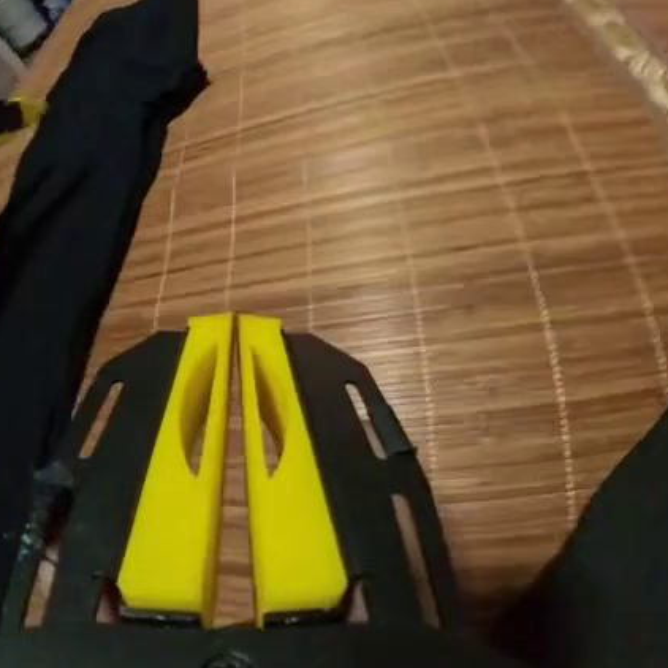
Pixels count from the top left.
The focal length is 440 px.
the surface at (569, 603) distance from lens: 183 mm
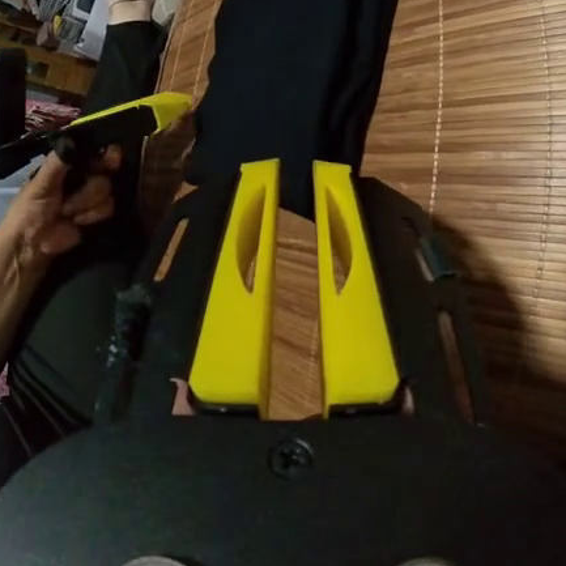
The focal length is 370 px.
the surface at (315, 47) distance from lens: 197 mm
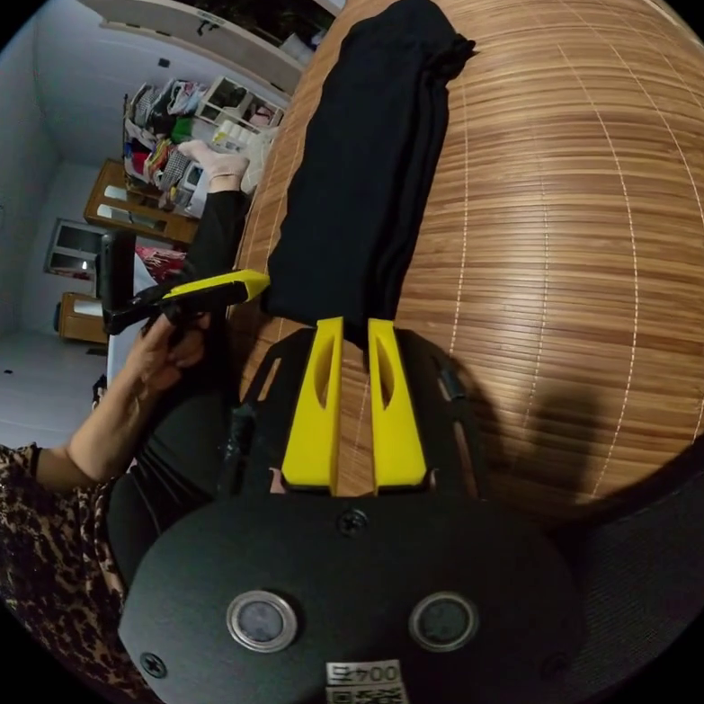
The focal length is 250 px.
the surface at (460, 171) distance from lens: 155 mm
